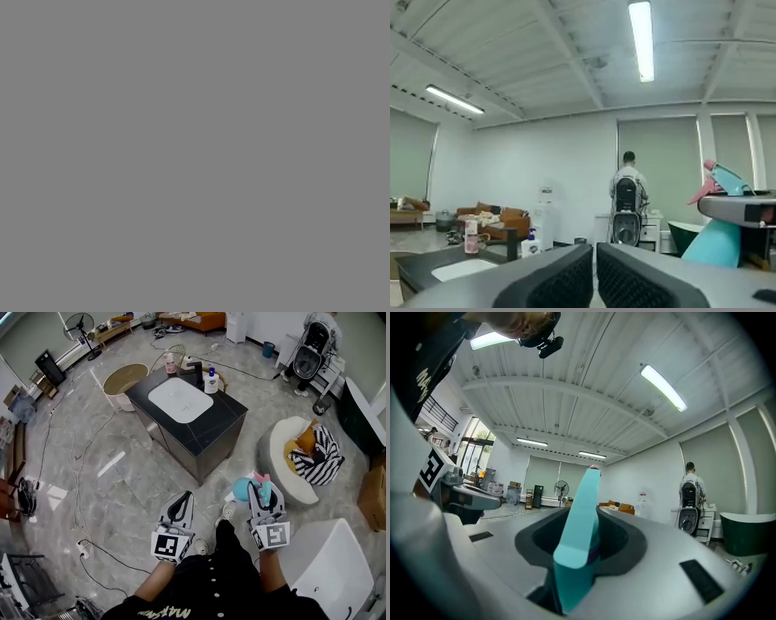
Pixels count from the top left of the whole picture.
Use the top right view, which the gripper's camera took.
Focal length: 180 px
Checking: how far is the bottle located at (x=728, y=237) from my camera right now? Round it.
About 16 cm.

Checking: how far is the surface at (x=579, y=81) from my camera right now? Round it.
About 277 cm.

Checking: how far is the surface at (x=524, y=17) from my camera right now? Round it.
About 156 cm.

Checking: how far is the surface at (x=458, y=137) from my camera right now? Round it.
About 418 cm.

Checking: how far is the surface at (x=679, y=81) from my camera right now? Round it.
About 254 cm.

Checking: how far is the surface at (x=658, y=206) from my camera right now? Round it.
About 287 cm.

